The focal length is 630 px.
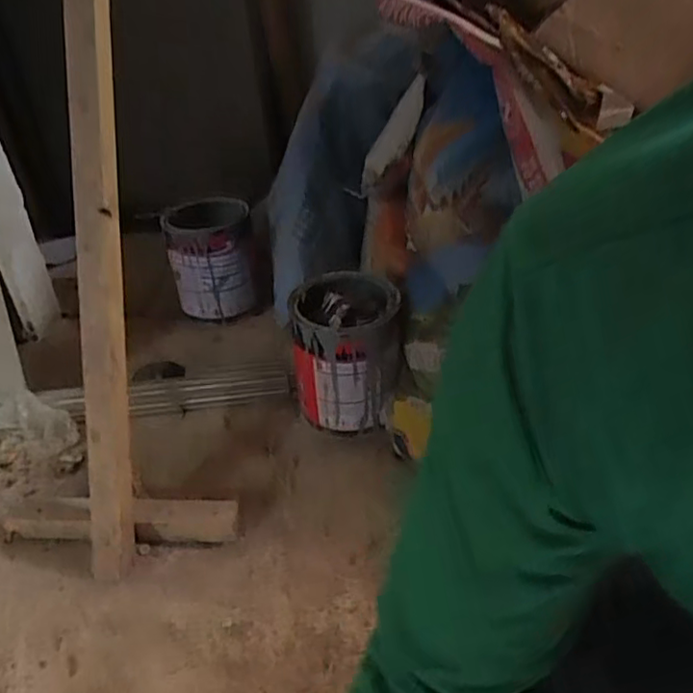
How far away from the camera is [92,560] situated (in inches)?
31.02

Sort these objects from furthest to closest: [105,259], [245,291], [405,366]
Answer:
[245,291], [405,366], [105,259]

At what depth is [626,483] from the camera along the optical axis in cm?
24.1

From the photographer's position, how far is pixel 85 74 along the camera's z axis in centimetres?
66.8

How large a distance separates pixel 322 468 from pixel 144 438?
0.973ft

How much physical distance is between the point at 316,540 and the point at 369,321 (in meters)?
0.302

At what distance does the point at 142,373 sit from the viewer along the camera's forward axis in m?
1.116

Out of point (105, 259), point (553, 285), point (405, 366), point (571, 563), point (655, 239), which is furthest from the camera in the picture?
point (405, 366)

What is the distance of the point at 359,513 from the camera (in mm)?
872

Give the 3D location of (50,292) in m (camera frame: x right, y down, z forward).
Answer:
(-0.572, -0.105, 1.225)

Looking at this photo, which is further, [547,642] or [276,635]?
[276,635]

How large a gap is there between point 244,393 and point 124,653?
1.414 feet

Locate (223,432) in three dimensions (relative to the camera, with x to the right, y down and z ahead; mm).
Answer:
(-201, 141, 1036)

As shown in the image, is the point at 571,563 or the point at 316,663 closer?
the point at 571,563

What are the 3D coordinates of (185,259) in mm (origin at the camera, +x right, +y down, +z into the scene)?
(-296, -160, 1163)

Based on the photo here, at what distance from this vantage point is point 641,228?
0.212 metres

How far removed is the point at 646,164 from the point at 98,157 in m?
0.619

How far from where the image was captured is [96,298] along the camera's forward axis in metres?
0.753

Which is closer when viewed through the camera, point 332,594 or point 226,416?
point 332,594

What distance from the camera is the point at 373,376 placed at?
931 mm

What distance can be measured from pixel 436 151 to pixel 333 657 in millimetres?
612

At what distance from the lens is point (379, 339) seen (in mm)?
897

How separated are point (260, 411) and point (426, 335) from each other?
0.340m
